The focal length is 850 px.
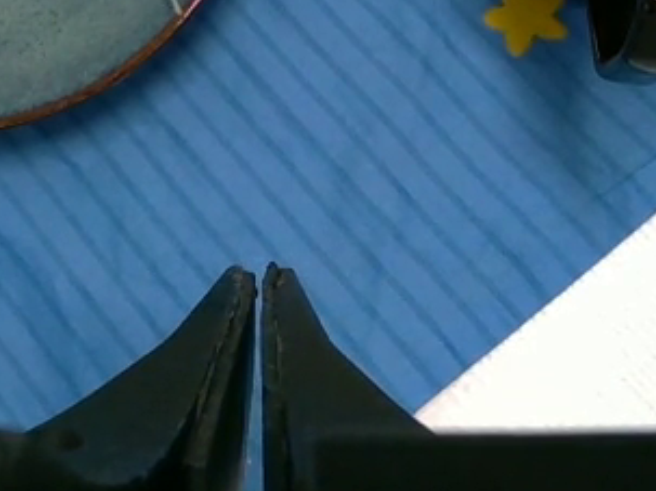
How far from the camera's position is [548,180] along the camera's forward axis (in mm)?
284

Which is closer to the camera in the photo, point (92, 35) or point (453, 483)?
point (453, 483)

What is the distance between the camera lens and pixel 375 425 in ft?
0.269

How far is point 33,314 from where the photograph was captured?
0.944 feet

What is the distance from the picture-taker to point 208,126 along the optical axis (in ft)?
0.962

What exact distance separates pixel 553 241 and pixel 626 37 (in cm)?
9.4

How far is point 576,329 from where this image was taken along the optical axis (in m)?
0.281

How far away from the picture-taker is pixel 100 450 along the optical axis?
0.072 meters

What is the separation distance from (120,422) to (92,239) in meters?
0.220

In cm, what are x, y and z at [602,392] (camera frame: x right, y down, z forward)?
(8.8, 4.7, 27.8)

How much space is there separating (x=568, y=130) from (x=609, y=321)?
64mm

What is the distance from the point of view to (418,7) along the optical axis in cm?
29.3

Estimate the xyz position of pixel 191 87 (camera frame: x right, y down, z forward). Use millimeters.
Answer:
(-48, -56, 295)

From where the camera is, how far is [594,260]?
0.279 meters

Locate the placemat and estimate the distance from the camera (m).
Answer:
(425, 206), 0.285 m

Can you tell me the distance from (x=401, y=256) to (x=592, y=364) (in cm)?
7.0

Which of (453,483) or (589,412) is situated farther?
(589,412)

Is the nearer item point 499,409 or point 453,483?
point 453,483
